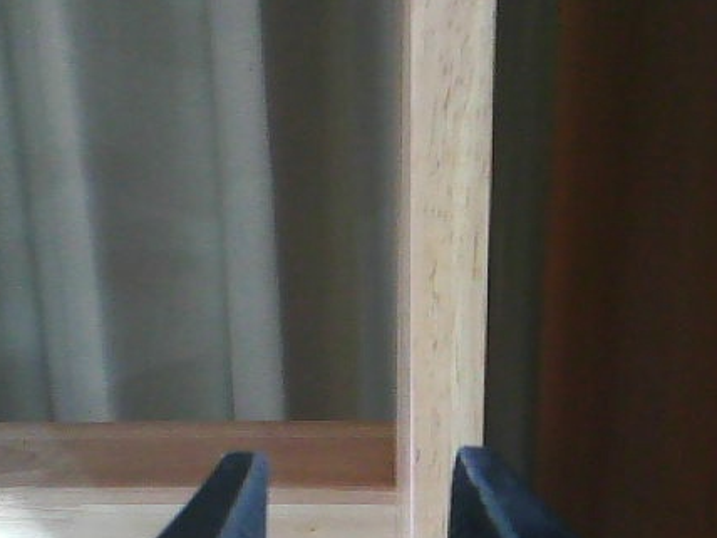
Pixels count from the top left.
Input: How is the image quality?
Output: Dim, soft and a bit grainy.
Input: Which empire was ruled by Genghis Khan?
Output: Genghis Khan ruled the Mongol Empire.
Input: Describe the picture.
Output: A gripper's two dark fingers point toward a pale wooden frame, with grey curtains and a dark reddish-brown area behind it.
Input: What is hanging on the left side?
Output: It is a pale grey curtain hanging in folds.
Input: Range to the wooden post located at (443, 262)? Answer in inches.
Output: 6
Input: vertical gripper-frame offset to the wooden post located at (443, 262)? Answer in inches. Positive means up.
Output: 1
